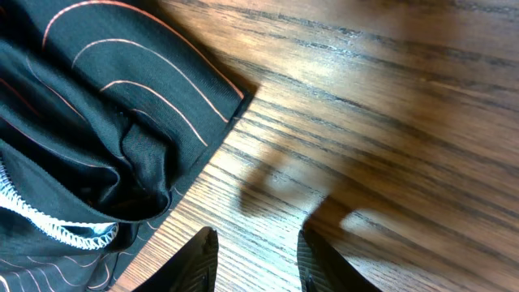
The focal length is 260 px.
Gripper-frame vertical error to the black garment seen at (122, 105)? up: 0.045 m
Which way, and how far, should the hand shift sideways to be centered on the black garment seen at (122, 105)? left: 0.048 m
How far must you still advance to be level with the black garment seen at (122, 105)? 0.019 m
